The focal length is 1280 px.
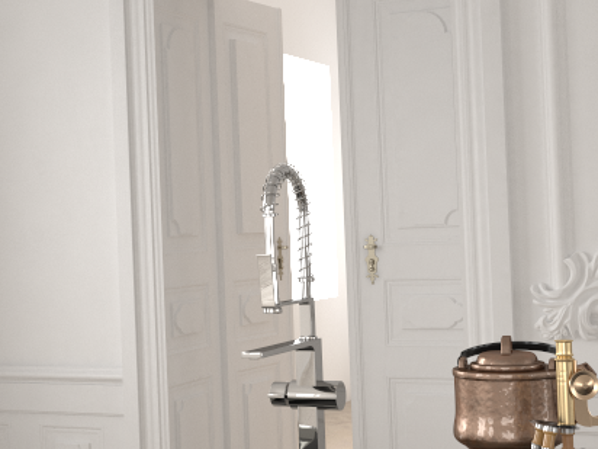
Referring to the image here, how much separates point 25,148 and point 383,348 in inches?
67.4

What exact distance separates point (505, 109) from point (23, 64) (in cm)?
204

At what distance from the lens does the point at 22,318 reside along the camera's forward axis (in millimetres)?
5351

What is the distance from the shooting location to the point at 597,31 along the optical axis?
4468 mm

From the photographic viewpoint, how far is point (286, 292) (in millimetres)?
6159

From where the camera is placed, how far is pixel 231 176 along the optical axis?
5.75 m

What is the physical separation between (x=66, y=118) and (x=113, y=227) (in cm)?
51

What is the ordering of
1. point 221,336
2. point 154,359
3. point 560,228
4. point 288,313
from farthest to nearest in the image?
point 288,313 > point 221,336 > point 154,359 > point 560,228

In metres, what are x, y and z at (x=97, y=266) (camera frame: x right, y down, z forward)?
(-0.82, 0.17, 5.21)

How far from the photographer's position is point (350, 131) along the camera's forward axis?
538 cm

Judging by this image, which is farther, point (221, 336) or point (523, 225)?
point (221, 336)

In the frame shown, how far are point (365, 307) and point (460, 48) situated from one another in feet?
4.12

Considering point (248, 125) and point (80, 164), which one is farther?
point (248, 125)

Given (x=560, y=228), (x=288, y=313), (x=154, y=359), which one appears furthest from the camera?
(x=288, y=313)

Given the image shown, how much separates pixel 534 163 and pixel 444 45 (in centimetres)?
88

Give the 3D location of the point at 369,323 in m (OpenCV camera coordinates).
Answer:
(0.29, 0.41, 5.37)

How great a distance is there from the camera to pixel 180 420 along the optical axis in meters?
5.25

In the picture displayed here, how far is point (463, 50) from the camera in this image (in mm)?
4623

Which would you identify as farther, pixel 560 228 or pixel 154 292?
pixel 154 292

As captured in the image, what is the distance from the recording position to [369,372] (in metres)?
5.38

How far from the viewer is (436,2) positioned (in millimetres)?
5263

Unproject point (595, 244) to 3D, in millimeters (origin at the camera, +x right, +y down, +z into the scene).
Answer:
(996, 68, 4476)

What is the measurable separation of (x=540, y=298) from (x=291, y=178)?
7.97ft
